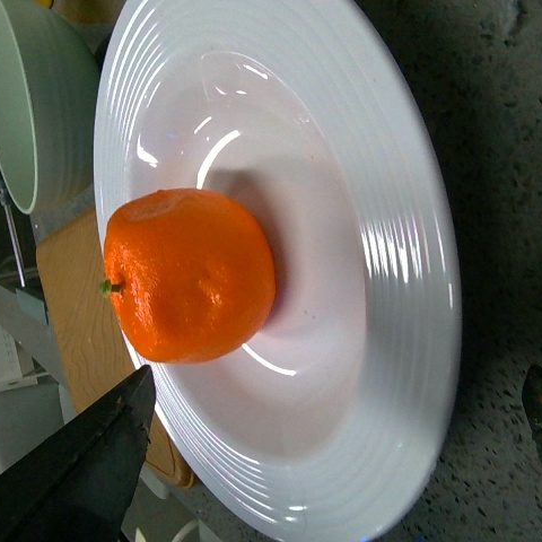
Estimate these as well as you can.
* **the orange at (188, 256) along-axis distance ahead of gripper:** 2.3 inches
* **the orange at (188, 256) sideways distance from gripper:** left: 1.7 inches
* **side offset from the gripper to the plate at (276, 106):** left: 0.6 inches
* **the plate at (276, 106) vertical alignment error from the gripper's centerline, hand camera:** up: 1.7 inches
